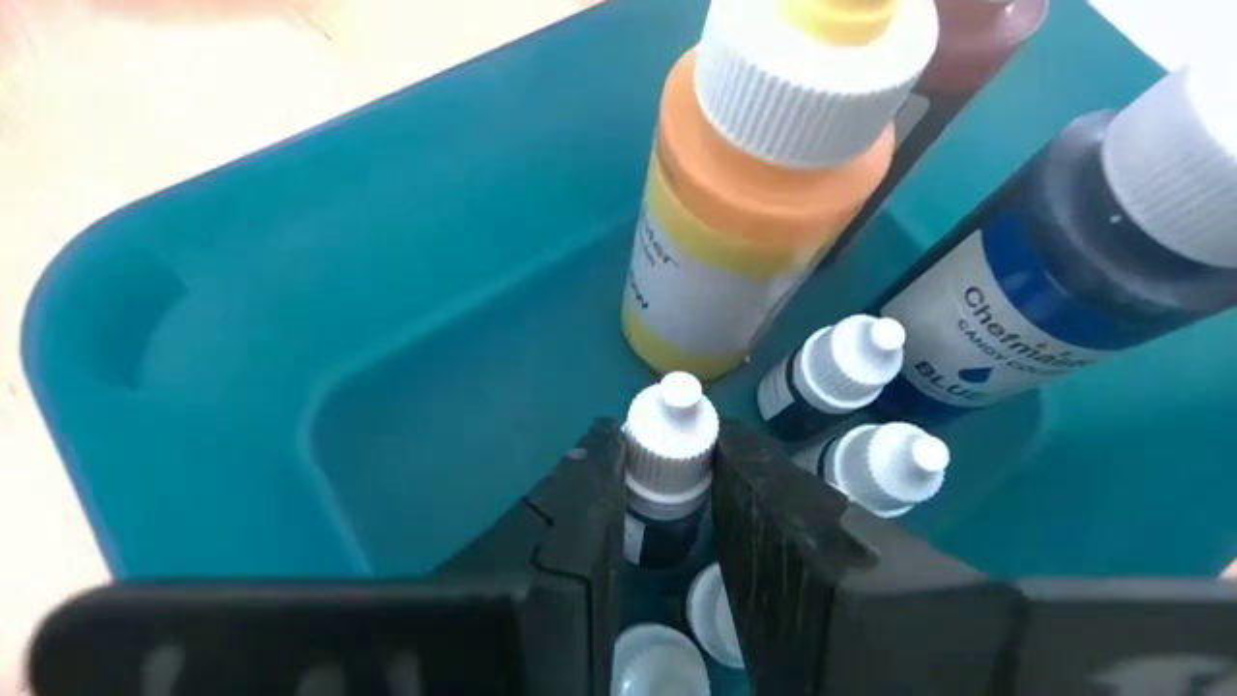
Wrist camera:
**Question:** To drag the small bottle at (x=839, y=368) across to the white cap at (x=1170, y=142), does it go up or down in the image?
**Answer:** Up.

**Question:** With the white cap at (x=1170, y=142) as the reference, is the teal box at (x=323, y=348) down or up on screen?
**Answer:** Down.

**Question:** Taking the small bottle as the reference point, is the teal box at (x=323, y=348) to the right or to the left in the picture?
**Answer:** Left.

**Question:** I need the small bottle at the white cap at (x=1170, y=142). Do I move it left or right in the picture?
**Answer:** Right.

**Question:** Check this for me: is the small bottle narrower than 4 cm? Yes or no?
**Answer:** Yes.

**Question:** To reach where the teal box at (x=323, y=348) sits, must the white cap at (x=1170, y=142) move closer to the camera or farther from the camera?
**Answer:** Farther.

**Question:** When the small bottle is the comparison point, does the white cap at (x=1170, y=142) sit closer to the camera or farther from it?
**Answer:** Closer.

